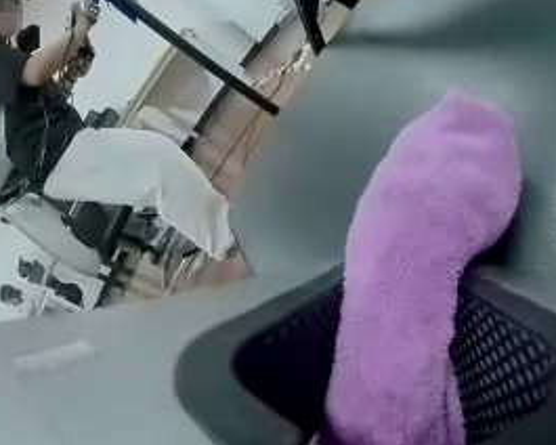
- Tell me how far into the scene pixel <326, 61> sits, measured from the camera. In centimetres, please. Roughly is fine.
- It's roughly 34 cm from the lens.
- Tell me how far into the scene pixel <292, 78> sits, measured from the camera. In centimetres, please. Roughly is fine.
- It's roughly 182 cm from the lens.
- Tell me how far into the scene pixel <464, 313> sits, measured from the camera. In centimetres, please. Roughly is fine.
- It's roughly 8 cm from the lens.
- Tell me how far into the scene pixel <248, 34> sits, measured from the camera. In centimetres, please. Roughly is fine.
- It's roughly 301 cm from the lens.
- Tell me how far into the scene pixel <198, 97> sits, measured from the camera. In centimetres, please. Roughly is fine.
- It's roughly 346 cm from the lens.
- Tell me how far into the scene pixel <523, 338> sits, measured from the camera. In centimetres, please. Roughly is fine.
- It's roughly 6 cm from the lens.
